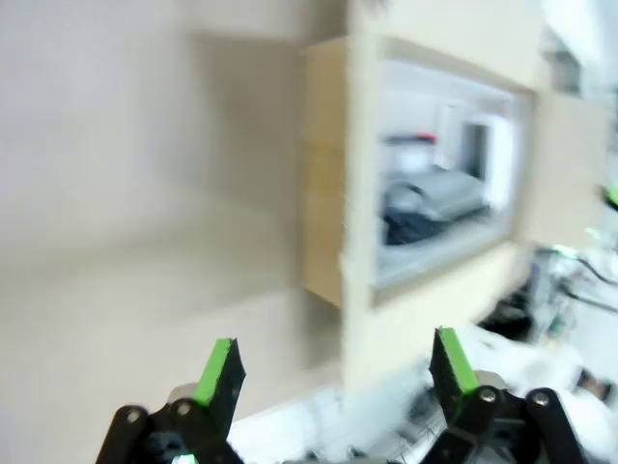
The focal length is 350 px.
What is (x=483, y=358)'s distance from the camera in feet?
2.517

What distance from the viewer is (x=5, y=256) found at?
21.1cm

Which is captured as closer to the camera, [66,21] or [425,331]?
[66,21]

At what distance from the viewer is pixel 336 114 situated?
0.961ft

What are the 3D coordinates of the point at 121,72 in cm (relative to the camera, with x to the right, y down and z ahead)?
(-15.3, -13.4, 23.4)

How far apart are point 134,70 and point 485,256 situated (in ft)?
1.623

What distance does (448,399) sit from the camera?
0.112 meters

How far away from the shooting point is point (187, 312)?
0.327 metres

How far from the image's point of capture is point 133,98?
24.7 centimetres

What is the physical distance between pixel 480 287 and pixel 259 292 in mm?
348

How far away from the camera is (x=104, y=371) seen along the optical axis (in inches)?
11.19

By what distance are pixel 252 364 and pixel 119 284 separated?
185mm

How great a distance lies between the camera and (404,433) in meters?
0.947

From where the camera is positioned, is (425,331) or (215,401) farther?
(425,331)

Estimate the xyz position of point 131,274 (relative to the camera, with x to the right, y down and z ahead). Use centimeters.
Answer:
(-15.8, 3.3, 28.5)

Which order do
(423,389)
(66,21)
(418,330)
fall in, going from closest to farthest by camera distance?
(66,21) → (418,330) → (423,389)

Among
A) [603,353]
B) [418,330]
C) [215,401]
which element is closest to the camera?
[215,401]

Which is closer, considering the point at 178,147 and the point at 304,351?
the point at 178,147

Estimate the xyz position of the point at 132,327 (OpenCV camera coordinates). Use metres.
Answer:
(-0.166, 0.085, 0.295)

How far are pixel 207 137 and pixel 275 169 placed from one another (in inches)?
3.10

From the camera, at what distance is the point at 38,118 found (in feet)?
0.672

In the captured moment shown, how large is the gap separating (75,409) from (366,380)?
32.7 cm

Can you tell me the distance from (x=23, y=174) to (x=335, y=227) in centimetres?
28.1
